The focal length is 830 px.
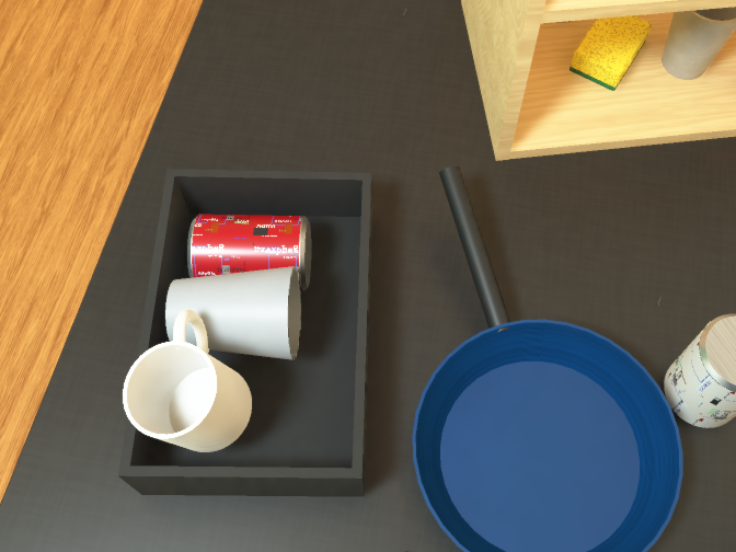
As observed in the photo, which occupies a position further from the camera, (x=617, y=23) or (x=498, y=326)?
(x=617, y=23)

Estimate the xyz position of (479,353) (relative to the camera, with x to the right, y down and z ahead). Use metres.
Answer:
(0.105, 0.073, 0.786)

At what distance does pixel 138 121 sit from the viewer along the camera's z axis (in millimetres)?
1996

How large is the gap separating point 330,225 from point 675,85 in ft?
1.41

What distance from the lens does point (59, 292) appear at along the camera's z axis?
1.80 meters

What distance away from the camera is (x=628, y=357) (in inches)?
30.11

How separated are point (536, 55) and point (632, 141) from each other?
0.15 m

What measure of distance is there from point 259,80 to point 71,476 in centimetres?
47.5

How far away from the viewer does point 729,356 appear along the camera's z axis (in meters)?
0.69

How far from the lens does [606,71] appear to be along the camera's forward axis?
91.9 cm

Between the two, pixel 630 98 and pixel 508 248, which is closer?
pixel 508 248

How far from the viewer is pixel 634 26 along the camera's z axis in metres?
0.94

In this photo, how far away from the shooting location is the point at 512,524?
0.74 m

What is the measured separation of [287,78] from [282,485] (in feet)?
1.57

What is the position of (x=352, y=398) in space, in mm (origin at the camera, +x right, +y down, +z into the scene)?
(-15, 116, 796)

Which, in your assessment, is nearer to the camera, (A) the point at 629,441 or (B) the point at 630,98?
(A) the point at 629,441

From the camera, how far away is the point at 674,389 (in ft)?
2.51
